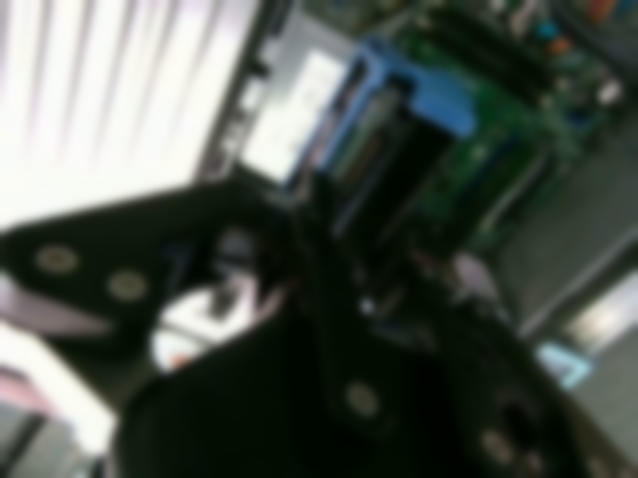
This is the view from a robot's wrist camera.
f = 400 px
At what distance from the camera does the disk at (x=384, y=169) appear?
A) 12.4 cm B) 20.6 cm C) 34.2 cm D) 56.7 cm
A) 12.4 cm

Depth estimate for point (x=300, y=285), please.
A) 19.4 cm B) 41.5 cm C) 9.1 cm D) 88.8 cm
C) 9.1 cm

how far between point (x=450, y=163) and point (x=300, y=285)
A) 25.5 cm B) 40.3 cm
B) 40.3 cm

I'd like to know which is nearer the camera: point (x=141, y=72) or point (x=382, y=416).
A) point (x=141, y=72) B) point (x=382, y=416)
B) point (x=382, y=416)

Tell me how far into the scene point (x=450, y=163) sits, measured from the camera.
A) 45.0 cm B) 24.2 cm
A) 45.0 cm

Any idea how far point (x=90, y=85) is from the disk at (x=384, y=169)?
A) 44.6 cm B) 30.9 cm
A) 44.6 cm

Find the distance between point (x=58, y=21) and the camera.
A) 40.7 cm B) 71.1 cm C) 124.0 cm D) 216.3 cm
A) 40.7 cm

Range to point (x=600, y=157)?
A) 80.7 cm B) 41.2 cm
B) 41.2 cm

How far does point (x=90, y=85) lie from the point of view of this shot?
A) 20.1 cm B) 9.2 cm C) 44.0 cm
C) 44.0 cm

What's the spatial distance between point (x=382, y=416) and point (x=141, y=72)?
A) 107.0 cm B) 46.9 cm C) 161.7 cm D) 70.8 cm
B) 46.9 cm

